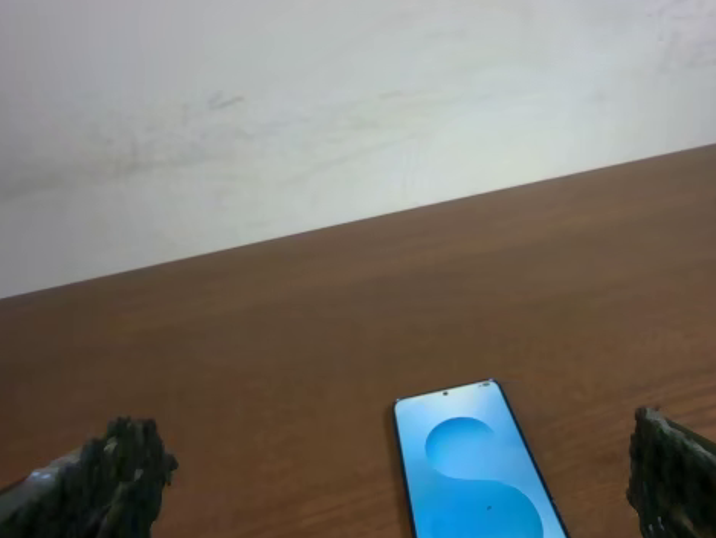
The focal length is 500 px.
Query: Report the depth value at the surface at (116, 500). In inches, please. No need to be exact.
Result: 3
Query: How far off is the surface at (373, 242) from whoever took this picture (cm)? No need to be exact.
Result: 57
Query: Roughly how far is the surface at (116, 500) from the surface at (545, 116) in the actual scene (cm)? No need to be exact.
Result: 63
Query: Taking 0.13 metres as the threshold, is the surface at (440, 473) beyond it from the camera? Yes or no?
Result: Yes.
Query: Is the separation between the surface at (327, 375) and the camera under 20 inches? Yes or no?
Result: Yes.
